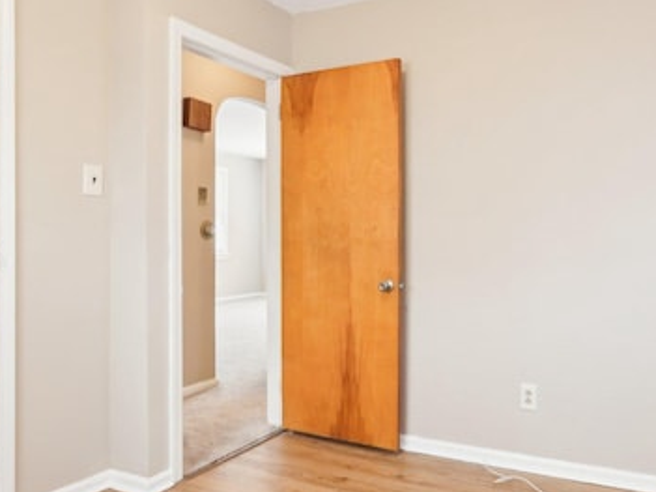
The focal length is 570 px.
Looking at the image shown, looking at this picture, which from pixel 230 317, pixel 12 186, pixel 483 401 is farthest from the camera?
pixel 230 317

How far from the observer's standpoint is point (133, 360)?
2666 millimetres

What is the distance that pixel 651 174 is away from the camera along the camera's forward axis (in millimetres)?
2365

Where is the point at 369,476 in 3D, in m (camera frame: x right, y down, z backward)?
(0.21, 1.10, -2.73)

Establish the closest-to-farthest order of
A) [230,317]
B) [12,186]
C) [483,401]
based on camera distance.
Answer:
[12,186] < [483,401] < [230,317]

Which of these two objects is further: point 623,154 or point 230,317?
point 230,317

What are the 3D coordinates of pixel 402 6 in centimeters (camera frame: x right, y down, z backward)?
(41, -128, -304)

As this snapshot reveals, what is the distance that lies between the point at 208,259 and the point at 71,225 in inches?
74.1

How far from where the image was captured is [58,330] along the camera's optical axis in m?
2.56

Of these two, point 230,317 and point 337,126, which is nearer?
point 337,126

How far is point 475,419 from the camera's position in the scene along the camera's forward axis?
2841 mm

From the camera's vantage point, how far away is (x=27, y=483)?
246 cm

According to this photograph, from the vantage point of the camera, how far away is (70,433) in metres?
2.61

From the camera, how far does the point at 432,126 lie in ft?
9.69

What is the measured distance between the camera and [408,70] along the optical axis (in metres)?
3.03

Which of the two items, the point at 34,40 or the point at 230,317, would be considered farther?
the point at 230,317

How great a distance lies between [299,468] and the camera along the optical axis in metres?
2.86

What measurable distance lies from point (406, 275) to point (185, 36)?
1.59 metres

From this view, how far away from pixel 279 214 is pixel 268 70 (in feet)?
2.66

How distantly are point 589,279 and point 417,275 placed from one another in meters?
0.89

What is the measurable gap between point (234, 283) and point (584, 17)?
8.77 m

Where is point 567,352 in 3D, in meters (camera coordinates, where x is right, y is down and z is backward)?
(1.14, 0.51, -2.58)

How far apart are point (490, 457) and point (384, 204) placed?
4.56 ft
